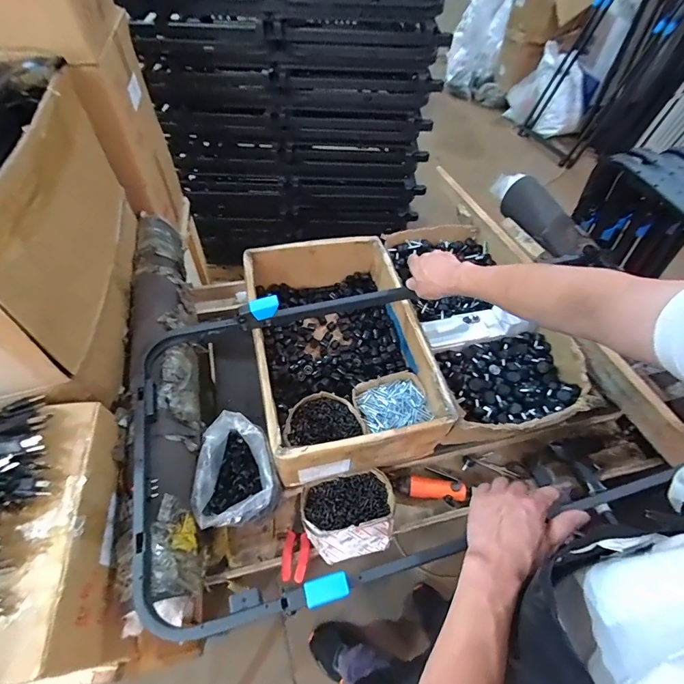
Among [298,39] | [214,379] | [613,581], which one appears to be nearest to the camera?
[613,581]

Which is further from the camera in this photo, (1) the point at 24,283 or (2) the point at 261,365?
(2) the point at 261,365

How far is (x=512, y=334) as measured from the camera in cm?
93.8

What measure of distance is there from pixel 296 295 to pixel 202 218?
38.43 inches

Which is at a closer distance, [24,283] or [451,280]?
[24,283]

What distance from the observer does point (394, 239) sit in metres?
1.066

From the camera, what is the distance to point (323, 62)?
1.262 meters

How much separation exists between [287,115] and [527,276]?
47.68 inches

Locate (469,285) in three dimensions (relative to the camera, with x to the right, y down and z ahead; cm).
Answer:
(20.3, -9.0, 62.1)

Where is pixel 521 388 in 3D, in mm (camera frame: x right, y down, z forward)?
(396, 101, 857)

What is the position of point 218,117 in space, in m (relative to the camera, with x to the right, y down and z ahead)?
(-0.460, -0.838, 1.454)

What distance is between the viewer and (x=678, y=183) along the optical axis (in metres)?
0.788

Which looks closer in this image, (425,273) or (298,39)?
(425,273)

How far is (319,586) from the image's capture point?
48.8 centimetres

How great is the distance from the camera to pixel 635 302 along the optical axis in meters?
0.425

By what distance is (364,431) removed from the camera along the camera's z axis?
78.6cm

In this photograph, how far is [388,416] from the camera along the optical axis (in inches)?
32.09

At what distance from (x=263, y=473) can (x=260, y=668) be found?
86.0cm

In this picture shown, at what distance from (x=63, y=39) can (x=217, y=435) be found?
0.771 meters

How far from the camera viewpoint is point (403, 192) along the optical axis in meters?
1.598

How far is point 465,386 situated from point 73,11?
102.4 cm

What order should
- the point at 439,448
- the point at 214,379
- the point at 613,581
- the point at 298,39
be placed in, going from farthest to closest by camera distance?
the point at 298,39
the point at 214,379
the point at 439,448
the point at 613,581

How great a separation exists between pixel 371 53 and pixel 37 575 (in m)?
1.489
